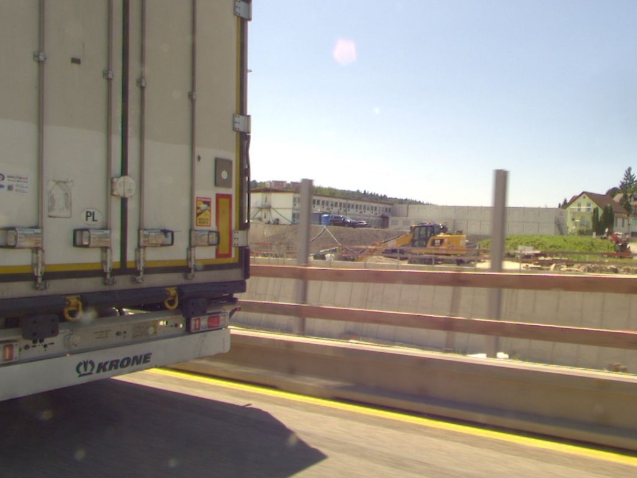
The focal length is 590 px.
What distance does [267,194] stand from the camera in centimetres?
530

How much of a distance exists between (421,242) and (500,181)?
97.5 ft

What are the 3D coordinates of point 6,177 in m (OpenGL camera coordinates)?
(-1.75, 0.34, -3.53)

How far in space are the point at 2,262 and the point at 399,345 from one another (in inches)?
1316

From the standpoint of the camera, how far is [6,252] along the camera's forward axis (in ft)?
11.6

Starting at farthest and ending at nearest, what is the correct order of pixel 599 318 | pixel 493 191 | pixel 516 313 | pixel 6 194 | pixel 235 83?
pixel 516 313 → pixel 599 318 → pixel 493 191 → pixel 235 83 → pixel 6 194

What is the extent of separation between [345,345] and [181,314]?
32.8 m

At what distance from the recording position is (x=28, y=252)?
12.0ft

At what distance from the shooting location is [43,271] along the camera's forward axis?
146 inches

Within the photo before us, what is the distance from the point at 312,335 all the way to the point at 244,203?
36046mm

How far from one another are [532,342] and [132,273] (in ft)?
100

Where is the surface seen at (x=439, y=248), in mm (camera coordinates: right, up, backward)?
(8392, -633, -39712)

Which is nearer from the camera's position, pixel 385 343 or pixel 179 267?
pixel 179 267

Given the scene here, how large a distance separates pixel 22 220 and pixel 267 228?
2.13 metres

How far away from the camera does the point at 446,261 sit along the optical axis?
39.4m

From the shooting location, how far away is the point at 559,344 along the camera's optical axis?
3042 centimetres

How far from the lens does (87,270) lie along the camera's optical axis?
394 cm

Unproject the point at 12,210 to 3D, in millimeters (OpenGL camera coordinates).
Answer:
(-1741, 158, -3567)

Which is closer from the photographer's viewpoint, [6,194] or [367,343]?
[6,194]

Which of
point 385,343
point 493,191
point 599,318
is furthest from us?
point 385,343

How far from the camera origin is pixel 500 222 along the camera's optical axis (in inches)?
447

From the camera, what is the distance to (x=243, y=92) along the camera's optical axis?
5.09m

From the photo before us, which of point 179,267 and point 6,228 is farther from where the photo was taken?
point 179,267
